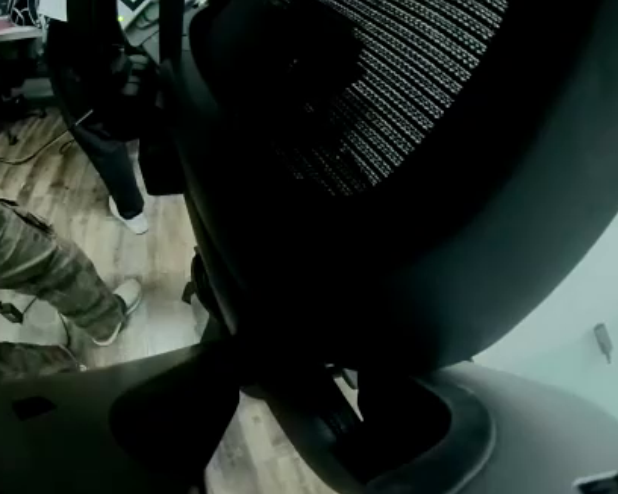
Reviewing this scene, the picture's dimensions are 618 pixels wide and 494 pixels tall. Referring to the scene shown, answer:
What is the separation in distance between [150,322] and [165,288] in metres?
0.17

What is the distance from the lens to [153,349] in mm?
797

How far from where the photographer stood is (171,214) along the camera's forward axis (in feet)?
3.78

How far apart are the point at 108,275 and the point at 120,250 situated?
5.42 inches

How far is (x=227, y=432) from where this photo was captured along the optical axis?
0.76m

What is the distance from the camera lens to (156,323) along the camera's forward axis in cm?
85.6

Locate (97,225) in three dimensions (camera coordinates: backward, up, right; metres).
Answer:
(-0.904, 0.091, -1.080)

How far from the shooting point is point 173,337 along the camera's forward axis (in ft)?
2.83

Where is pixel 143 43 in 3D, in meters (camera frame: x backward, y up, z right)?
(-0.167, 0.234, -0.192)

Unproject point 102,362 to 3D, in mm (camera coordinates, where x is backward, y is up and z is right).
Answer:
(-661, -479, -800)

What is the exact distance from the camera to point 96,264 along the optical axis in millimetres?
823

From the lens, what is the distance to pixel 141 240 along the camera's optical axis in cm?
99.6

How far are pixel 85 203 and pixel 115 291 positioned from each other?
60.4 centimetres

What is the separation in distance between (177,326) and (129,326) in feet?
0.69

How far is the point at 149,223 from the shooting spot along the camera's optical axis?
1.06m

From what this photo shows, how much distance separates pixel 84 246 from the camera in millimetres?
824
